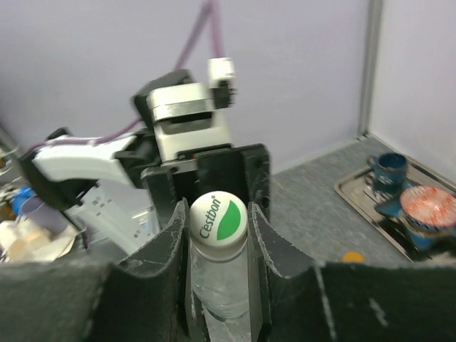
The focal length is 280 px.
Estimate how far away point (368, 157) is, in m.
0.885
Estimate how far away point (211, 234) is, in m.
0.135
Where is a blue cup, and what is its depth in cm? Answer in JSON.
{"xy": [390, 167], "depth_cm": 78.6}
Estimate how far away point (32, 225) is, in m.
0.852
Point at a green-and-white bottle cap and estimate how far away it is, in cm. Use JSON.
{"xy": [217, 213], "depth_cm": 14.0}
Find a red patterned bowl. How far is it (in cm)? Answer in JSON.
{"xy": [428, 206], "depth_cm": 66.7}
